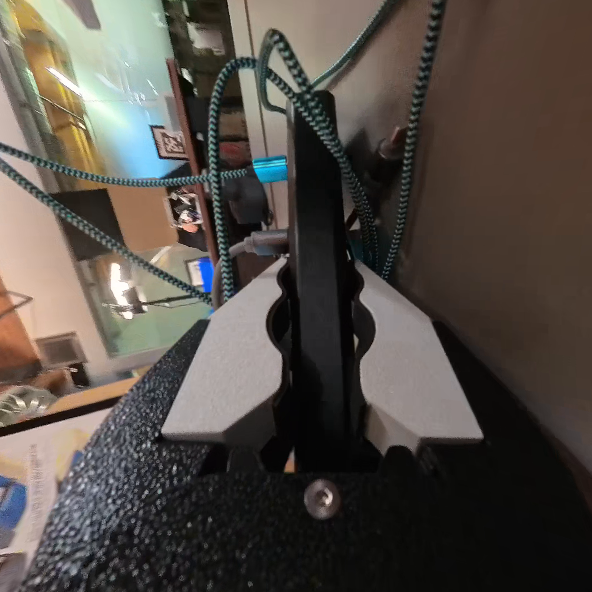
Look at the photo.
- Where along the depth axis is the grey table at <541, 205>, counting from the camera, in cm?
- Its depth is about 6.8 centimeters.
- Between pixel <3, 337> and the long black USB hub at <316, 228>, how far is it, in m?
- About 4.616 meters, straight-line.
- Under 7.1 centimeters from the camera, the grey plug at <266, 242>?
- nope
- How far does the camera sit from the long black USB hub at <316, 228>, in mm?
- Around 119 millimeters.
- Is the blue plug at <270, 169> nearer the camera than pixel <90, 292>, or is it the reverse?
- It looks like the blue plug at <270, 169> is nearer.
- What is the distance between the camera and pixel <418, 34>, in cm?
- Approximately 9.5 centimeters.
